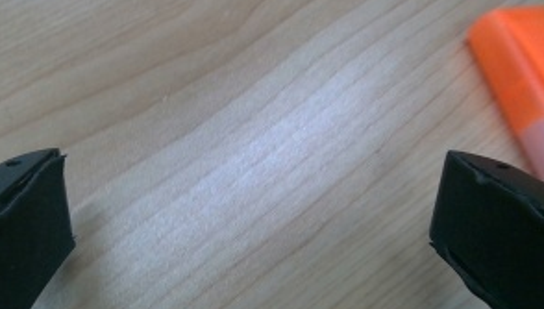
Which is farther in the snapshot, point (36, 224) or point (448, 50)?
point (448, 50)

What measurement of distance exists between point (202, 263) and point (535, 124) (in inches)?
3.96

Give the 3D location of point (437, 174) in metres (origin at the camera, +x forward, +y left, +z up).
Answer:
(0.120, -0.047, -0.006)

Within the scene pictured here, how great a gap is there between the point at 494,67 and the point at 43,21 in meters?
0.144

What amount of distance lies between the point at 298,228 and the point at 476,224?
41mm

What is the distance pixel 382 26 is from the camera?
143mm

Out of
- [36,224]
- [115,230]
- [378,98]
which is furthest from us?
[378,98]

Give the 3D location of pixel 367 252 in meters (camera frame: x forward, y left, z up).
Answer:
(0.107, -0.024, -0.026)

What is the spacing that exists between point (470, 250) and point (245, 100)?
7.0cm

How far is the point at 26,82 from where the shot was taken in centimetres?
11.4

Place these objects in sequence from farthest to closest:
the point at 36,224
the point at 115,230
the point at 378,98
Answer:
1. the point at 378,98
2. the point at 115,230
3. the point at 36,224

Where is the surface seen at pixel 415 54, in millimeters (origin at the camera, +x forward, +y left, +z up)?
(139, -46, 33)

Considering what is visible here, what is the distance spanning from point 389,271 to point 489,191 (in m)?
0.035

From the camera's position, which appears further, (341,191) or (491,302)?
(341,191)

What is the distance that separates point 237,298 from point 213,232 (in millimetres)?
18

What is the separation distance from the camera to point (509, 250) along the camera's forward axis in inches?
2.99

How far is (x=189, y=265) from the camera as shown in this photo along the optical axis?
9.8cm

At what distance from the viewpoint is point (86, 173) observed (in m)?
0.104

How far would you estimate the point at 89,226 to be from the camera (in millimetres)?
98

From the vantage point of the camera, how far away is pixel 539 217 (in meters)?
0.070

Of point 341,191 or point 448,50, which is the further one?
point 448,50

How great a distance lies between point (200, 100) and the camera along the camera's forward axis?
0.391 ft

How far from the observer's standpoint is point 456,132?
0.128 meters
